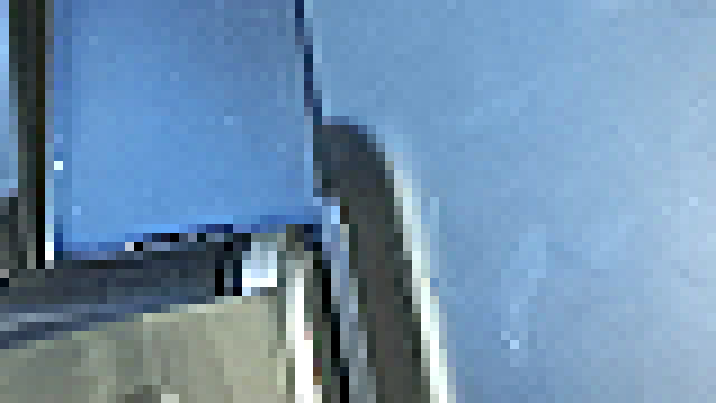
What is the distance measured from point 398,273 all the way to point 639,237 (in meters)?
0.115

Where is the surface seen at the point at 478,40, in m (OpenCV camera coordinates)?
(0.062, -0.086, 0.437)

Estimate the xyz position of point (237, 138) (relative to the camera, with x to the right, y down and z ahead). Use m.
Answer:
(-0.074, -0.039, 0.478)

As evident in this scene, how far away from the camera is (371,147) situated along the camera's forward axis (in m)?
0.435

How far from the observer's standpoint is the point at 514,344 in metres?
0.410

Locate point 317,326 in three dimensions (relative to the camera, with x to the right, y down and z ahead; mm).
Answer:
(-19, 58, 365)

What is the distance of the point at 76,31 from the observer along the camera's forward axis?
52.4cm

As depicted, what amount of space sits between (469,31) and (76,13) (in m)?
0.276

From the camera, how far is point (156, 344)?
25.1cm

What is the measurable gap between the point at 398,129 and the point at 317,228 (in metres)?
0.071

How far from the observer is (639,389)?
400mm

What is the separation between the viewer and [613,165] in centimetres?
41.7

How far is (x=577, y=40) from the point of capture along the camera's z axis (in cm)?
43.0

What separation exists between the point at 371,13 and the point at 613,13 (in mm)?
122

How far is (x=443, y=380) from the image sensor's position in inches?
16.25

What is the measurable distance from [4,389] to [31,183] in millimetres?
336

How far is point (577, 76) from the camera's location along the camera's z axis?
0.427 m

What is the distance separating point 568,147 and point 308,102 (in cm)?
14.7
